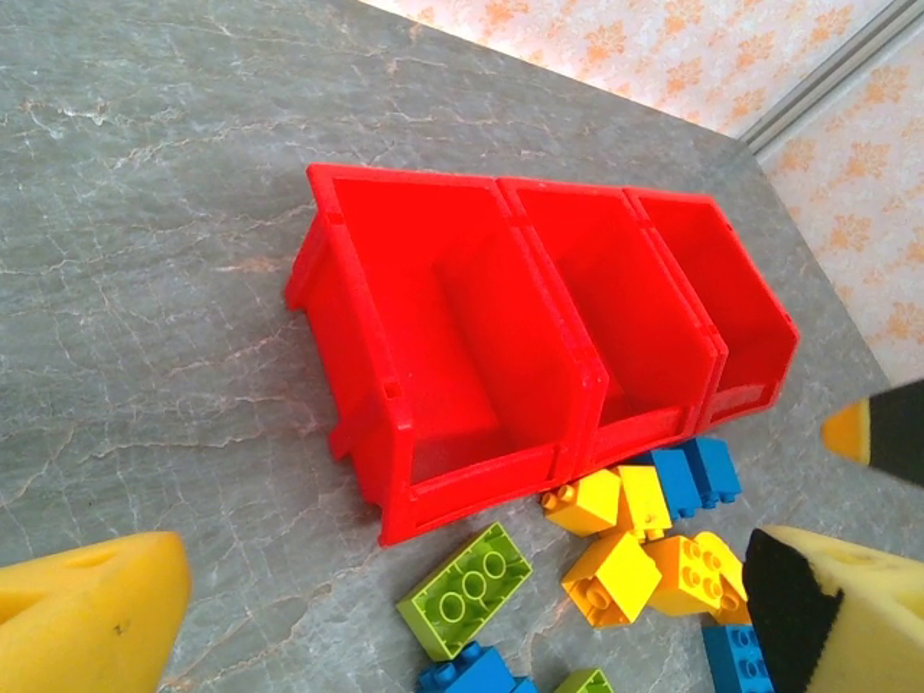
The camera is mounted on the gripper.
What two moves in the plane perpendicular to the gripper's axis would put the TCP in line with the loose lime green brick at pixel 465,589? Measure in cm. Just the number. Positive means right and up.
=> (0.2, -15.9)
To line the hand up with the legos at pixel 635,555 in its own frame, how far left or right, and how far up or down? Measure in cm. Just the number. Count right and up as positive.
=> (9.8, -17.0)
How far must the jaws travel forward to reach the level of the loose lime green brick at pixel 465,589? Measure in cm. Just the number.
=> 13.2
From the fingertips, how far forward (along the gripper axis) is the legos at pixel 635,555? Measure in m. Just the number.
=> 0.167
